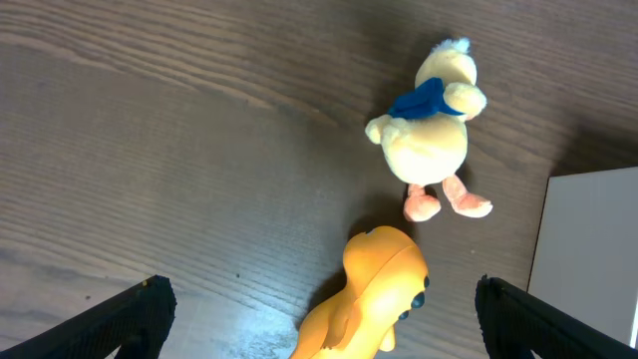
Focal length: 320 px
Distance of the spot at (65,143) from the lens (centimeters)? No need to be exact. 30 centimeters, roughly.
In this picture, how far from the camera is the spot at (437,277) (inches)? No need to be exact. It's 12 inches away.
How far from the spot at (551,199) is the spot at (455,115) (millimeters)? Around 135 millimeters, point to point.
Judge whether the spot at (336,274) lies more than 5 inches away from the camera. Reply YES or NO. YES
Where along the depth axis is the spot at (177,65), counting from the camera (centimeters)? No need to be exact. It's 31 centimeters away.
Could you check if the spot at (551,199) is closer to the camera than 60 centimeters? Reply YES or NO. YES
